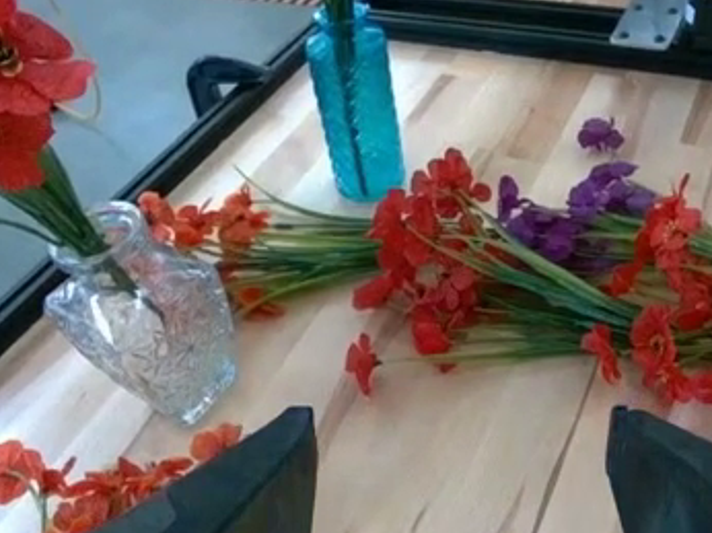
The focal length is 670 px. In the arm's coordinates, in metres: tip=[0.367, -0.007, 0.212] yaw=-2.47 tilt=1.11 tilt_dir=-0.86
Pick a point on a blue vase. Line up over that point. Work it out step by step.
Blue vase: pixel (357, 101)
Where the gripper would land: below the image
Offset right in the image ~ -0.055 m
Offset up in the image ~ 0.355 m
Image right, in the arm's axes = (cos(yaw), sin(yaw)) = (cos(-2.47), sin(-2.47)) = (-0.783, -0.622)
Image up, in the arm's axes = (-sin(yaw), cos(yaw)) = (0.622, -0.783)
Move = offset right * image right + offset up * image up = -0.055 * (-0.783, -0.622) + 0.355 * (0.622, -0.783) = (0.264, -0.244) m
New position = tip + move = (0.367, -0.007) + (0.264, -0.244) = (0.631, -0.251) m
Length of the move = sqrt(0.264**2 + (-0.244)**2) = 0.359 m
Lined up already (within 0.02 m)? 0.359 >= 0.02, so no
